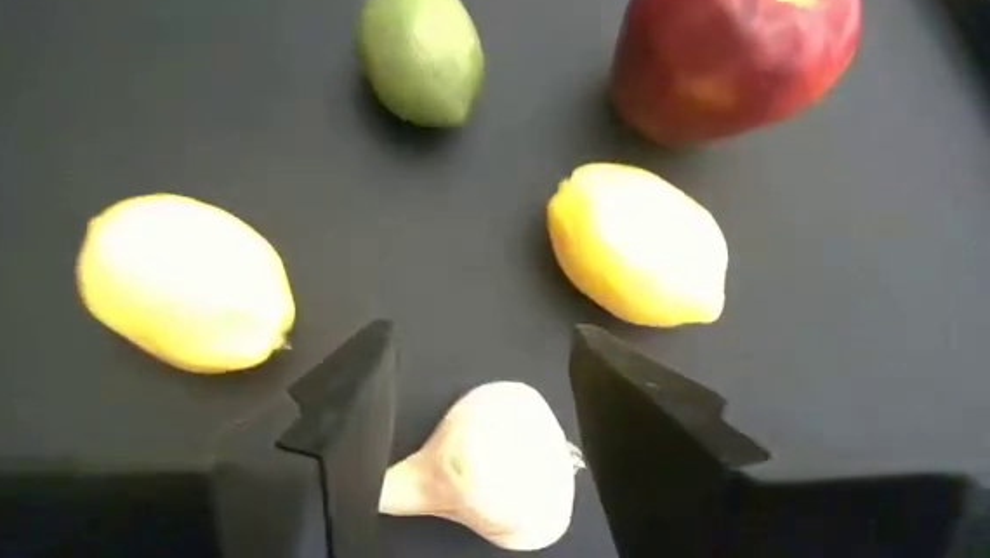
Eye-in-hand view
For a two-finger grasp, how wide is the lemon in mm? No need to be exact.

68mm.

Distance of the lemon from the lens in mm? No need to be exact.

185mm.

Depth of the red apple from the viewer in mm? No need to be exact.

182mm.

